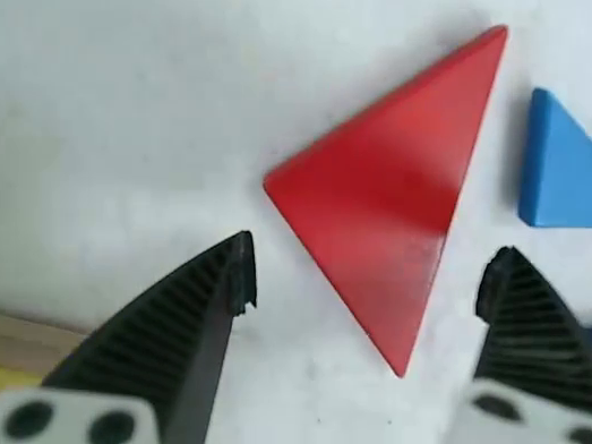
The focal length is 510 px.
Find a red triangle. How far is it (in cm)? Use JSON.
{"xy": [369, 197], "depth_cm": 15.6}
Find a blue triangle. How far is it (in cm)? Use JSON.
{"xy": [573, 186], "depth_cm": 14.6}
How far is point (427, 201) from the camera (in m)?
0.155
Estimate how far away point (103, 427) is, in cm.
7.2
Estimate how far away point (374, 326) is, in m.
0.169
